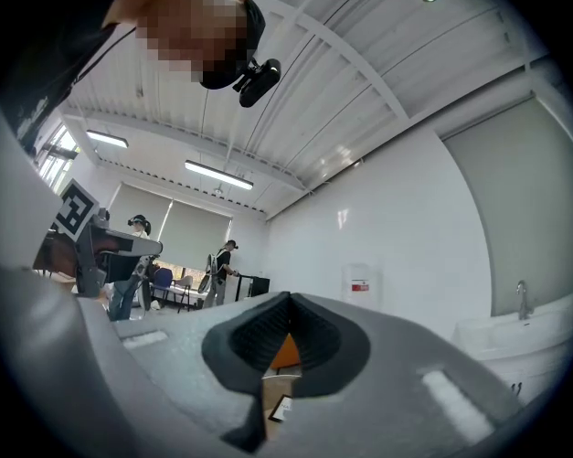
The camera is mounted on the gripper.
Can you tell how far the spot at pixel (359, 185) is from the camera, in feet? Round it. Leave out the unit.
6
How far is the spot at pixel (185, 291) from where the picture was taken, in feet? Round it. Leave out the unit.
8
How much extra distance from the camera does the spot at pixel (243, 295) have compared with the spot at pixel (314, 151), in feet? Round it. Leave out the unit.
4
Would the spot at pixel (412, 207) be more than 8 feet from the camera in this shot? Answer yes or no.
no
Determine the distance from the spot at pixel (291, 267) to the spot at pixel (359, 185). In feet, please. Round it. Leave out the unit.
6
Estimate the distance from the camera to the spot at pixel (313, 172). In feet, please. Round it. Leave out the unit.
8
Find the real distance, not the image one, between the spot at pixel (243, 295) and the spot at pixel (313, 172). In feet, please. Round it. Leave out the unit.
10
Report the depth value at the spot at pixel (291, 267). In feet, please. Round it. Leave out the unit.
8
